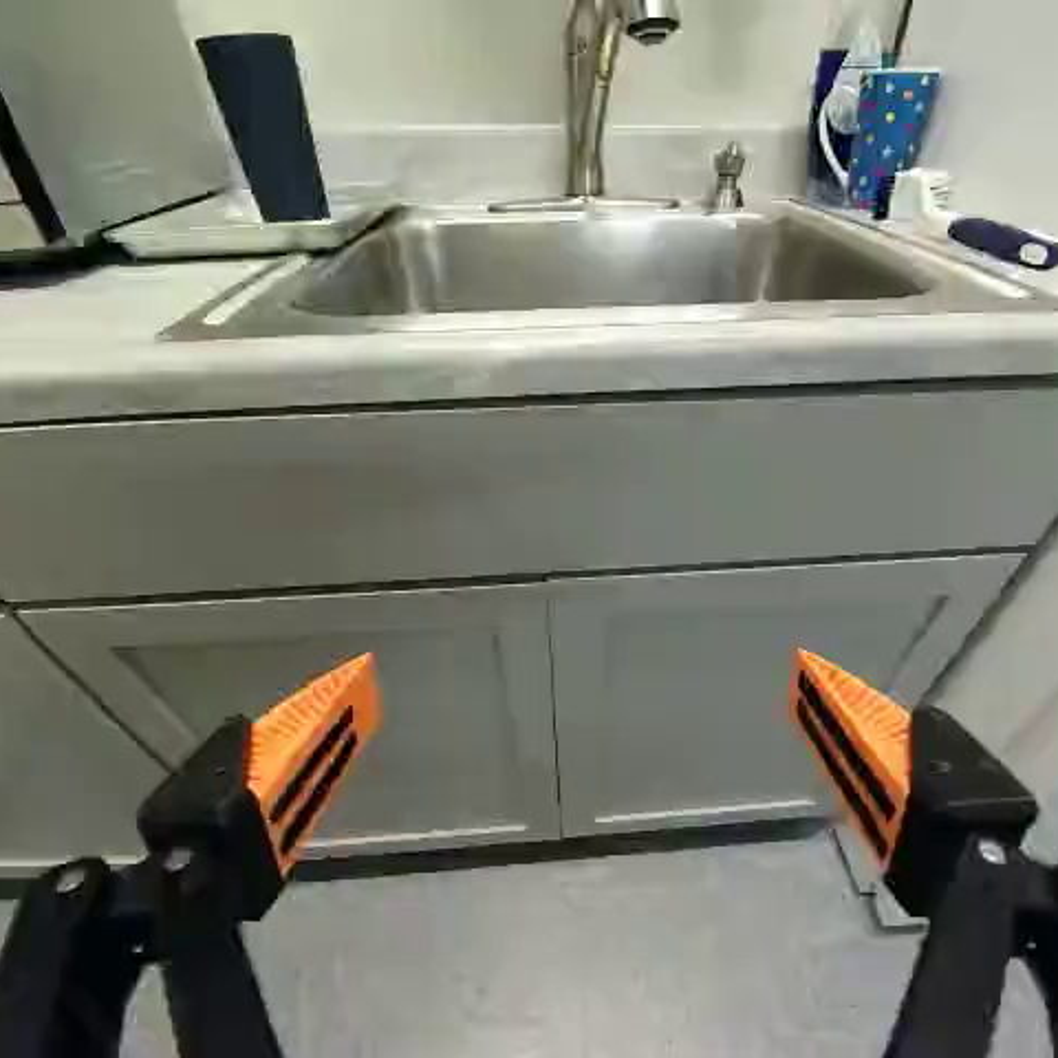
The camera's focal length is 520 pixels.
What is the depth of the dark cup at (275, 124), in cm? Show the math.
Physical size ≈ 7.5 cm
Opposite edges: (232, 134), (307, 118)
Apparent size = √((307 - 232)² + (134 - 118)²) = 77 px
Distance from the camera = focal length × physical size / apparent size = 520 × 7.5 / 77 = 50.6 cm
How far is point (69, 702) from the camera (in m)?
0.494
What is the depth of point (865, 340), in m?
0.338
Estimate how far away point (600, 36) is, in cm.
54.5
